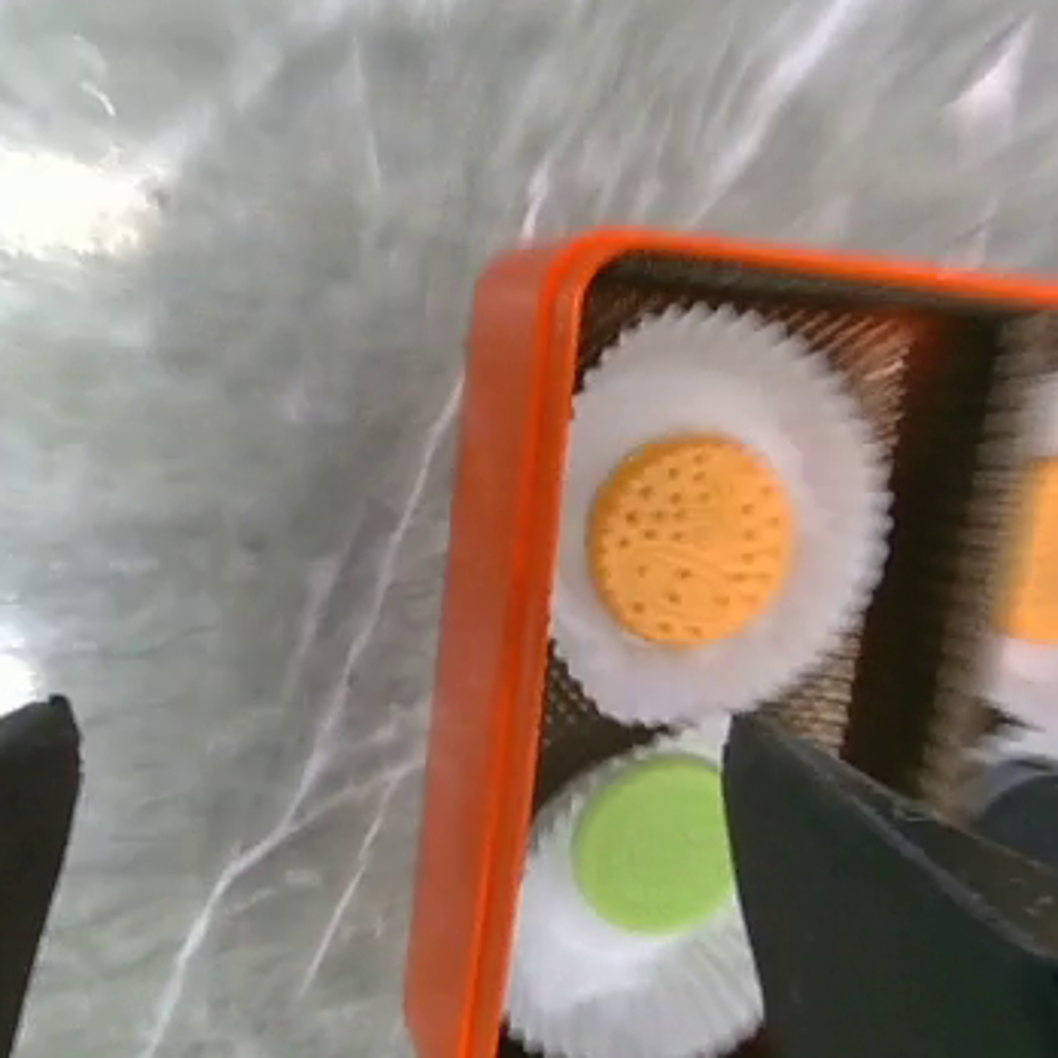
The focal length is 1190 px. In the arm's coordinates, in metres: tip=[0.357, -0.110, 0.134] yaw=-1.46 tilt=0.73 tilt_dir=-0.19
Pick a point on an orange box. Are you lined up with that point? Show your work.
Orange box: at (542, 293)
Spot straight below the gripper: (281, 576)
Error right in the picture ≈ 0.040 m
Error up in the picture ≈ 0.059 m
Picture right, in the arm's axes = (cos(yaw), sin(yaw)) = (cos(-1.46), sin(-1.46)) = (0.111, -0.994)
Picture up, in the arm's axes = (-sin(yaw), cos(yaw)) = (0.994, 0.111)
Move = error right * picture right + error up * picture up = 0.040 * (0.111, -0.994) + 0.059 * (0.994, 0.111) = (0.063, -0.033) m
New position = tip + move = (0.357, -0.110) + (0.063, -0.033) = (0.420, -0.143) m
Distance to move = sqrt(0.063^2 + (-0.033)^2) = 0.071 m
Lined up (within 0.02 m)? 0.071 >= 0.02, so no
